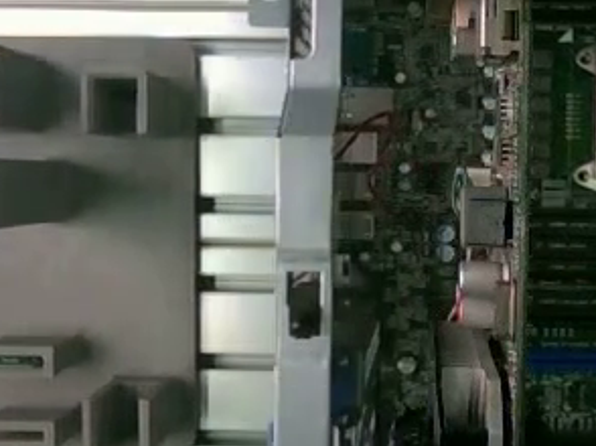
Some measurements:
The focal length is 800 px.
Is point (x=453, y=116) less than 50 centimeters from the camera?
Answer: yep
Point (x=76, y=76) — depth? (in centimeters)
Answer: Looks like 41.9 centimeters.
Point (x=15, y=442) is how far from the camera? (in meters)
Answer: I'd estimate 0.407 meters.
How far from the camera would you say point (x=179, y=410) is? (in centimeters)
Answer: Roughly 41.7 centimeters from the viewpoint.
